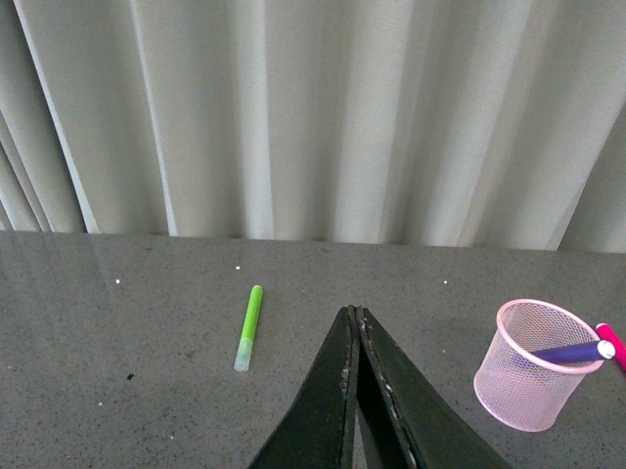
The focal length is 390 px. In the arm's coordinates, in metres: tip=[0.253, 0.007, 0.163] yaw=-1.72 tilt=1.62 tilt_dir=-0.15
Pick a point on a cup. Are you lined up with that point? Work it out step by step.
Cup: pixel (533, 366)
Where the gripper would land if lowered straight down: below the image
Offset right in the image: about 0.184 m
Offset up in the image: about 0.161 m
Image right, in the arm's axes = (cos(yaw), sin(yaw)) = (cos(-1.72), sin(-1.72)) = (-0.149, -0.989)
Image up, in the arm's axes = (-sin(yaw), cos(yaw)) = (0.989, -0.149)
Move = offset right * image right + offset up * image up = 0.184 * (-0.149, -0.989) + 0.161 * (0.989, -0.149) = (0.132, -0.206) m
New position = tip + move = (0.253, 0.007) + (0.132, -0.206) = (0.385, -0.199) m
Length of the move = sqrt(0.132^2 + (-0.206)^2) = 0.245 m
Lined up (within 0.02 m)? 0.245 >= 0.02, so no
